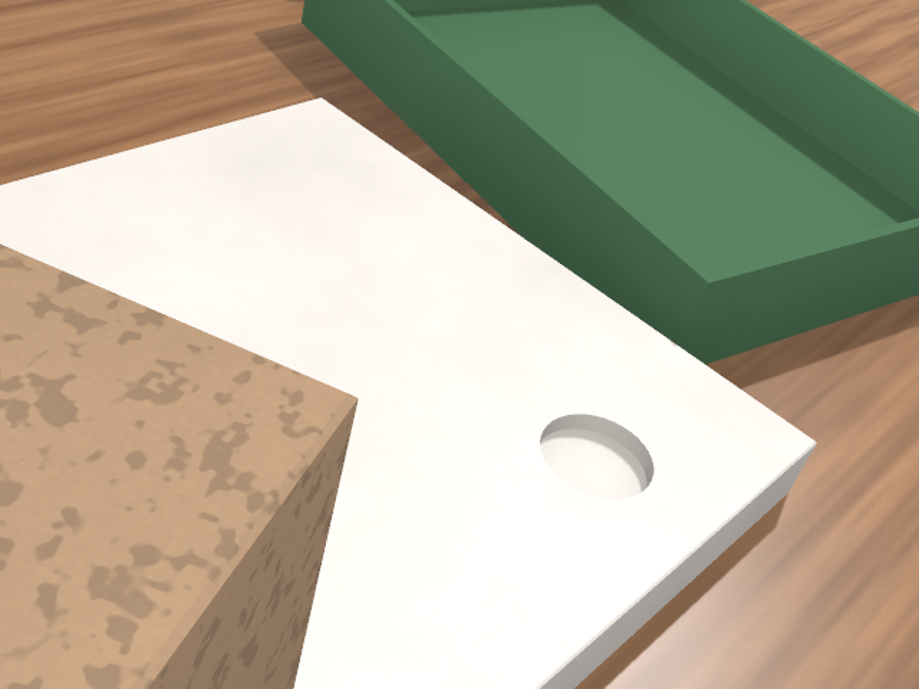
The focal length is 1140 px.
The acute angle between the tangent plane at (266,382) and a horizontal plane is 0°.
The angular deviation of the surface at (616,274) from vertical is 0°.
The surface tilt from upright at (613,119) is 90°.
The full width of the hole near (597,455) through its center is 3 centimeters.
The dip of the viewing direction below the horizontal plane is 38°.
